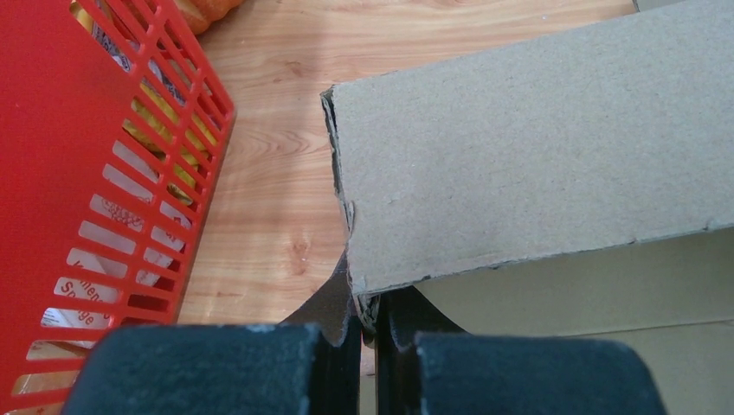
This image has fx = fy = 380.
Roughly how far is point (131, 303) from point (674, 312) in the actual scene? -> 13.4 in
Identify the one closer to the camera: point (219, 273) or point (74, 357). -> point (74, 357)
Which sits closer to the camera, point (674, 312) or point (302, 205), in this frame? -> point (674, 312)
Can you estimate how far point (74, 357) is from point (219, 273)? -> 4.1 in
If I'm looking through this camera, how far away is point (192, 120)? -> 10.7 in
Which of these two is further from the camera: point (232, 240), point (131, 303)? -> point (232, 240)
